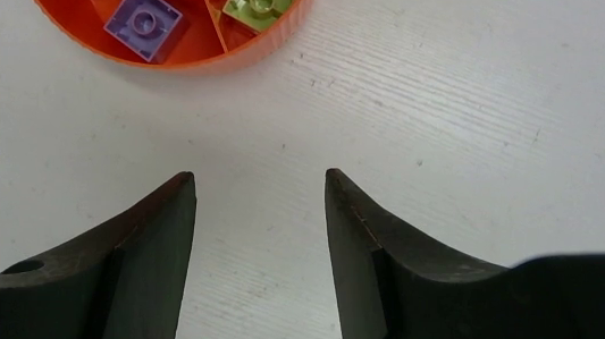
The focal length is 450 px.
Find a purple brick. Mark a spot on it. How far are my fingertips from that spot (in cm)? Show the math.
Where the fingertips would meet: at (260, 180), depth ~ 14.9 cm
Purple brick: at (145, 23), depth ~ 25.1 cm
Ahead = object depth - fingertip depth = 25.1 - 14.9 = 10.2 cm
Right of the fingertips ~ -6.8 cm
Down from the fingertips ~ -7.5 cm
Total distance = sqrt(ahead**2 + right**2 + down**2) = sqrt(10.2**2 + (-6.8)**2 + (-7.5)**2) = 14.4 cm
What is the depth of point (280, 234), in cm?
29.0
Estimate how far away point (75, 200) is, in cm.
29.6
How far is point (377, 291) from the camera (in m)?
0.070
